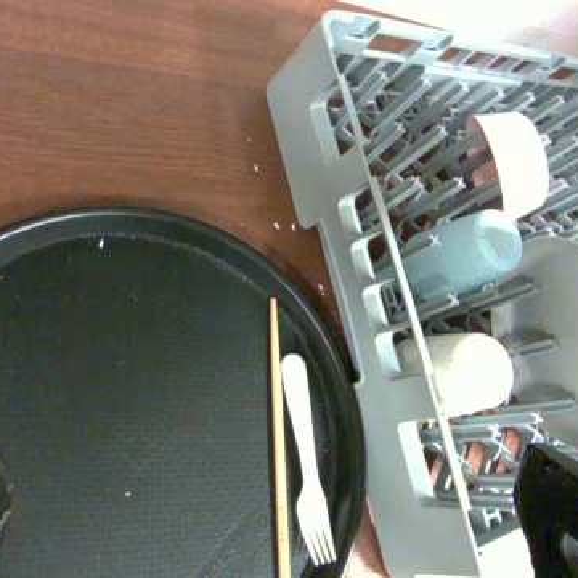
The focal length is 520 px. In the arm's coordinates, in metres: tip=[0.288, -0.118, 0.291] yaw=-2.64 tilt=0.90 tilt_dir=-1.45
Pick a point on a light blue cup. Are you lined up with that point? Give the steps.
Light blue cup: at (464, 251)
Spot straight below the gripper: (77, 479)
Error right in the image ≈ 0.283 m
Error up in the image ≈ 0.187 m
Image right, in the arm's axes = (cos(yaw), sin(yaw)) = (cos(-2.64), sin(-2.64)) = (-0.877, -0.481)
Image up, in the arm's axes = (-sin(yaw), cos(yaw)) = (0.481, -0.877)
Move = error right * image right + error up * image up = 0.283 * (-0.877, -0.481) + 0.187 * (0.481, -0.877) = (-0.158, -0.300) m
Target = tip + move = (0.288, -0.118) + (-0.158, -0.300) = (0.130, -0.418) m
Length of the move = sqrt((-0.158)^2 + (-0.300)^2) = 0.339 m
Lined up (within 0.02 m)? 0.339 >= 0.02, so no
